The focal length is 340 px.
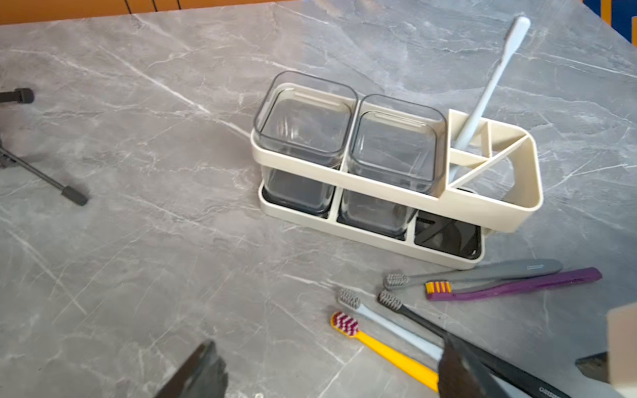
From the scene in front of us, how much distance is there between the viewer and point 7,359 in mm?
283

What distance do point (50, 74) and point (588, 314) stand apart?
651mm

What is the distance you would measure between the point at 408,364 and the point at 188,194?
25.6 centimetres

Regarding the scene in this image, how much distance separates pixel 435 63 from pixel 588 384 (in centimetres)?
39.3

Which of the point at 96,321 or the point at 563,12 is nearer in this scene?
the point at 96,321

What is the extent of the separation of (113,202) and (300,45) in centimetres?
31.1

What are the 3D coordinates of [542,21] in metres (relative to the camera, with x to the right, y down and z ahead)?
(0.400, -0.297, 0.564)

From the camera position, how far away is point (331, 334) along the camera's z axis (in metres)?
0.303

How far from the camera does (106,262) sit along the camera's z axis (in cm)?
32.2

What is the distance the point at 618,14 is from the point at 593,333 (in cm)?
65.1

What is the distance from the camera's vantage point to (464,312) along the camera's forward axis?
318mm

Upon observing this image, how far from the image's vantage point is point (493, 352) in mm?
304

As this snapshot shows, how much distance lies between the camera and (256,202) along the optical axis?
36.1cm

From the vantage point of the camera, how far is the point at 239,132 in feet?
1.323

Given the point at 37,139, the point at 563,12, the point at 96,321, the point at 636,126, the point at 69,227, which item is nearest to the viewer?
the point at 96,321

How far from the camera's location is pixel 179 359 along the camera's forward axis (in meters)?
0.289

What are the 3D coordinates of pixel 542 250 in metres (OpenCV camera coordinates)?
(0.235, 0.049, 0.352)

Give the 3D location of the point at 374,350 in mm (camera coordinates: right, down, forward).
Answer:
(48, 117, 297)

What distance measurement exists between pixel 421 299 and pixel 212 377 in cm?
26.5

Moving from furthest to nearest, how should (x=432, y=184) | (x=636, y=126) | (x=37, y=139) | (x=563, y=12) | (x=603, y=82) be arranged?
1. (x=563, y=12)
2. (x=603, y=82)
3. (x=636, y=126)
4. (x=37, y=139)
5. (x=432, y=184)

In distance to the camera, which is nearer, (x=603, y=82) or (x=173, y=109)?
(x=173, y=109)

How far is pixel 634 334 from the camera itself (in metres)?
0.121

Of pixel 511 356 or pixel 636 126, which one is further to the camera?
pixel 636 126
